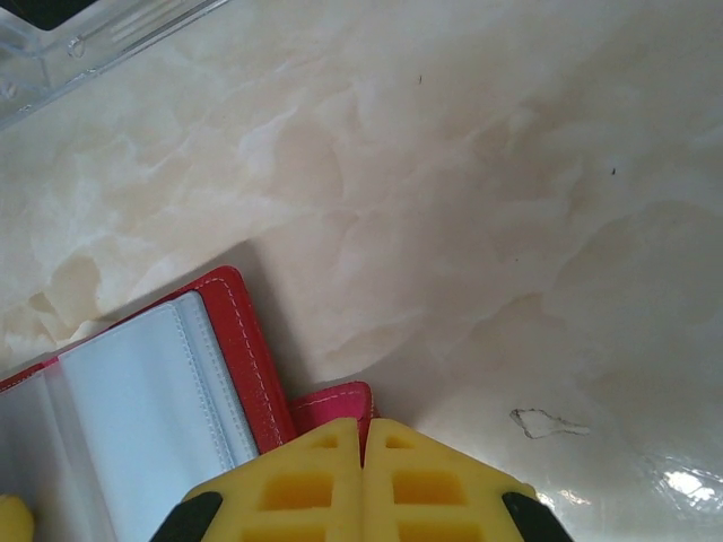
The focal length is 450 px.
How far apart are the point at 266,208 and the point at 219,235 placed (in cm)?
1.8

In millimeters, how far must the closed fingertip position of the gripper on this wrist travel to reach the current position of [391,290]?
39

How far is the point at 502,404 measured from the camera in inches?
4.20

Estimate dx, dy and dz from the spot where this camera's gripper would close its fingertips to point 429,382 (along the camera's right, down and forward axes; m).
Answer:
(0.017, -0.008, 0.020)

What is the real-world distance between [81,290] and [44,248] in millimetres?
24

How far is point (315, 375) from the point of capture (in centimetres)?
12.5

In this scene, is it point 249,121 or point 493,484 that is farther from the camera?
point 249,121

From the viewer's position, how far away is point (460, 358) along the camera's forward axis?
110mm

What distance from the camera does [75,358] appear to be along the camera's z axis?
15.0 cm

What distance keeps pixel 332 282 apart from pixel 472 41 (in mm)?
69

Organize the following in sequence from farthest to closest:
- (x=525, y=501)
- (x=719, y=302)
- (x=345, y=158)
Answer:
1. (x=345, y=158)
2. (x=719, y=302)
3. (x=525, y=501)

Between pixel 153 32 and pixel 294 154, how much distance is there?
2.54 inches

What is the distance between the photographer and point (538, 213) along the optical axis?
0.10m

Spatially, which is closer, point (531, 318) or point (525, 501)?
point (525, 501)

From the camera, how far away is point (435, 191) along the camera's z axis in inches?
4.29

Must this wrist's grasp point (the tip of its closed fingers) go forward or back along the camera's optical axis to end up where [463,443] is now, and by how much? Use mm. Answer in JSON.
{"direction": "forward", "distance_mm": 18}

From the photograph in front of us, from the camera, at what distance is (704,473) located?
0.09 m

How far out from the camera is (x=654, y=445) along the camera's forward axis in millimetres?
96

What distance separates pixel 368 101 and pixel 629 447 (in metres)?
0.10

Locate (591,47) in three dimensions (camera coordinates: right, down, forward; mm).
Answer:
(49, -49, 95)

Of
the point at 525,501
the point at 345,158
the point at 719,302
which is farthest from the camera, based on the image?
the point at 345,158

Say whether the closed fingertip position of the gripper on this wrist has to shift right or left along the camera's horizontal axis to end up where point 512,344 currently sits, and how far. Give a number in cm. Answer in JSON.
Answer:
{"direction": "right", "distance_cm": 3.5}

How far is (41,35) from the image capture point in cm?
15.5

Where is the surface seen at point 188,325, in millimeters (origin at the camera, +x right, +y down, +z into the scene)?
(-51, 15, 131)

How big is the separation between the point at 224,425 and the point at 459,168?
95mm

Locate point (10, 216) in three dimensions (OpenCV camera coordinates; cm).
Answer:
(-13.5, -2.3, 16.9)

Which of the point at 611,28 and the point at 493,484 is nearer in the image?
the point at 493,484
